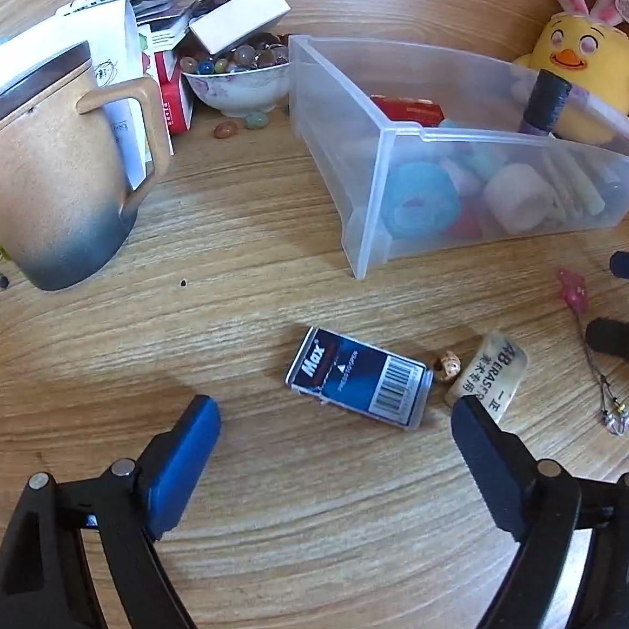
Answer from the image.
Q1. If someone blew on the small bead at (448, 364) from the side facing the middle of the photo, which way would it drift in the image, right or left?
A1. right

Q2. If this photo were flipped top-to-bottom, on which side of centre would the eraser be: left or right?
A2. right

